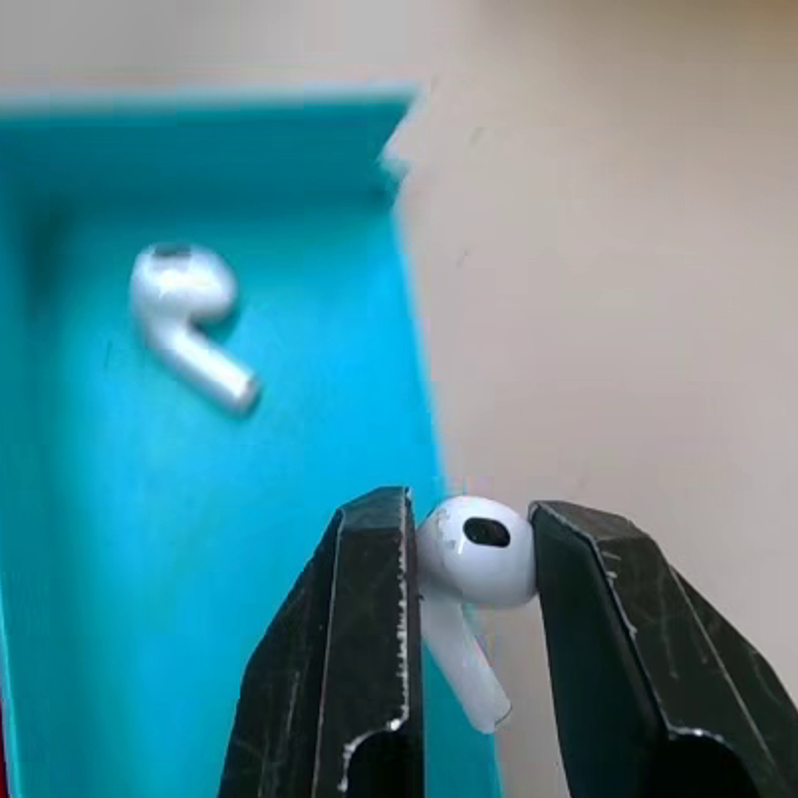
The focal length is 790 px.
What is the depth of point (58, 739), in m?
0.12
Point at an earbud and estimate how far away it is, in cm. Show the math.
Location: (181, 282)
Edge pixels: (173, 244), (205, 392)
Span in pixels = √((205 − 173)² + (392 − 244)²) = 151 px
Actual span ≈ 2.8 cm
Depth = focal length × actual span ÷ span in pixels = 790 × 2.8 ÷ 151 = 14.6 cm
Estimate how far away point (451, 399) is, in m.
0.16
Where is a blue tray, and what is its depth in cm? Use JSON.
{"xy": [155, 521], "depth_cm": 14.1}
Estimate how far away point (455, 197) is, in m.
0.17
